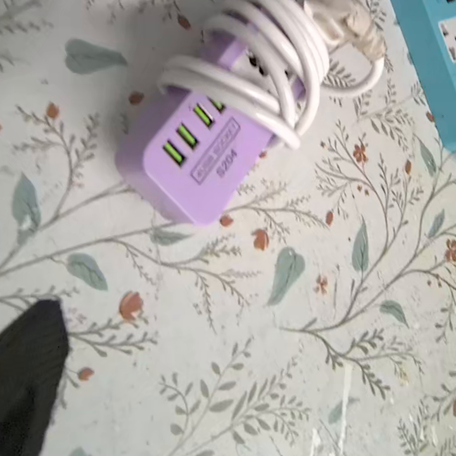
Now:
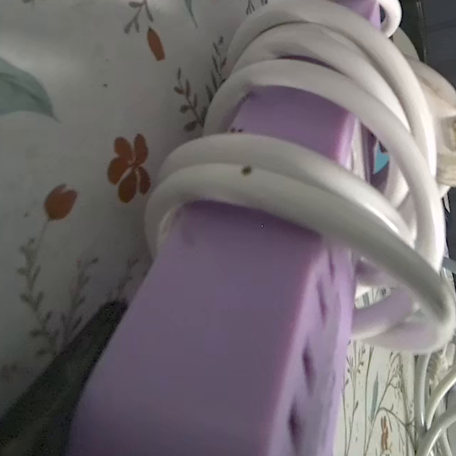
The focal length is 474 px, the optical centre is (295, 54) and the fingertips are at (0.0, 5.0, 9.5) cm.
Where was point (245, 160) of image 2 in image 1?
[170, 67]
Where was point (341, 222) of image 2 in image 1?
[199, 84]
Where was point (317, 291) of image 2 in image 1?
[189, 107]
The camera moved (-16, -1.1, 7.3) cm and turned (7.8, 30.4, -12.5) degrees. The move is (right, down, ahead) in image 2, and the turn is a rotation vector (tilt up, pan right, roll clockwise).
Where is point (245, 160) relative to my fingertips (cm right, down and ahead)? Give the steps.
Match in image 1: (170, 67)
Lens distortion: small
Corrected for the turn = (170, 67) rotated by (-7.8, -30.4, 12.5) degrees = (-192, 77)
Parallax in x = -192 - 245 = -437 px
Pixels from centre = -192 - 295 = -487 px
Depth = (focal length * move right - pixels from centre * move ahead) / parallax = (474 * (-16) - (-487) * 7.3) / (-437) = (-7584 - (-3555.1)) / (-437) = -4028.9 / (-437) = 9.2 cm
Right of the camera ~ -1.0 cm
Down from the camera ~ 1.9 cm
Offset = (right, down, depth) - fingertips = (-1.0, 1.9, 9.2) - (0.0, 5.0, 9.5) = (-1.0, -3.1, -0.3) cm
Between the fingers? no
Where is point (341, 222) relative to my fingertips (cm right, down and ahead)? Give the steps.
Match in image 1: (199, 84)
Lens distortion: small
Corrected for the turn = (199, 84) rotated by (-7.8, -30.4, 12.5) degrees = (-148, 108)
Parallax in x = -148 - 341 = -489 px
Pixels from centre = -148 - 295 = -443 px
Depth = (focal length * move right - pixels from centre * move ahead) / parallax = (474 * (-16) - (-443) * 7.3) / (-489) = (-7584 - (-3233.9)) / (-489) = -4350.1 / (-489) = 8.9 cm
Right of the camera ~ 0.9 cm
Down from the camera ~ 2.9 cm
Offset = (right, down, depth) - fingertips = (0.9, 2.9, 8.9) - (0.0, 5.0, 9.5) = (0.9, -2.1, -0.6) cm
Between the fingers? no
